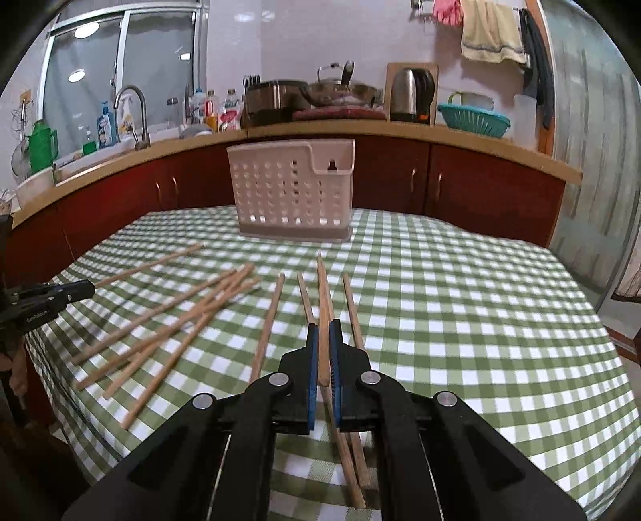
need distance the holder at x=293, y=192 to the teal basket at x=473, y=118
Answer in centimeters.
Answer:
73.2 cm
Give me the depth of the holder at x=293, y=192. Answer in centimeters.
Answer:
33.0 cm
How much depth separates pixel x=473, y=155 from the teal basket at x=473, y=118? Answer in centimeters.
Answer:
13.6 cm
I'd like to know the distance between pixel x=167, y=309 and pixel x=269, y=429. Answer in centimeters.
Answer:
24.3 cm
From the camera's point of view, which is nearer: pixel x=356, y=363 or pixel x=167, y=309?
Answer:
pixel x=356, y=363
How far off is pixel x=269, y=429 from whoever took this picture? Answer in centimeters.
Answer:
5.4 cm
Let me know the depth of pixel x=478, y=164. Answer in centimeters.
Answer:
46.4 cm
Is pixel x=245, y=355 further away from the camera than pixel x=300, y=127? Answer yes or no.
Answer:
no
